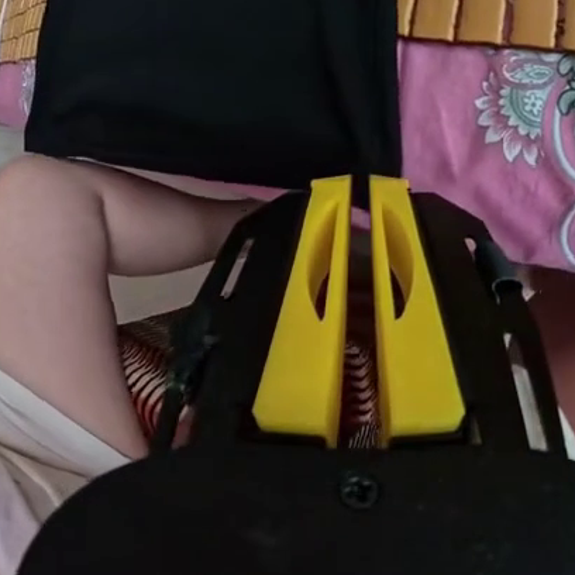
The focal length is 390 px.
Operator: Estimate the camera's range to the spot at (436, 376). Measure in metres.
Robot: Maybe 0.067 metres.
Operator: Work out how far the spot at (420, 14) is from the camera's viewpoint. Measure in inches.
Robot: It's about 5.6 inches away.
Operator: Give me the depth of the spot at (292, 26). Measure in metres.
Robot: The spot at (292, 26) sits about 0.181 metres away.
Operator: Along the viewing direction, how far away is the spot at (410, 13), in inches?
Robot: Approximately 5.8 inches.
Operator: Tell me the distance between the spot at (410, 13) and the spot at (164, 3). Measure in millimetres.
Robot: About 188 millimetres, straight-line.
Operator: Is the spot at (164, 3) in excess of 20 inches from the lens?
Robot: no
